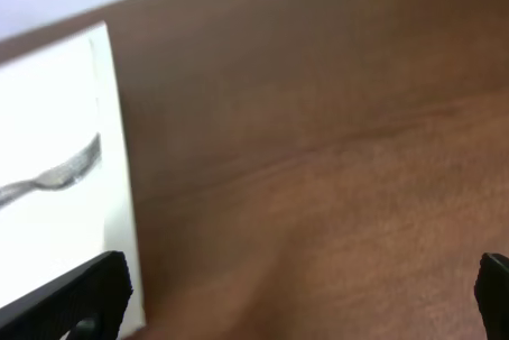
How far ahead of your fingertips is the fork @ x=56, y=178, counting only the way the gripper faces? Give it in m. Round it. I'd say 0.20 meters.
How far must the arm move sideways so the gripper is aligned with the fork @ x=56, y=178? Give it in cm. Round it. About 21 centimeters to the left, I think.
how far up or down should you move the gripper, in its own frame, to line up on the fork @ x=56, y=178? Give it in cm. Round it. Move the gripper 9 centimeters down.
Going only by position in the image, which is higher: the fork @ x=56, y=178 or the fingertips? In the image, the fork @ x=56, y=178 appears higher than the fingertips.
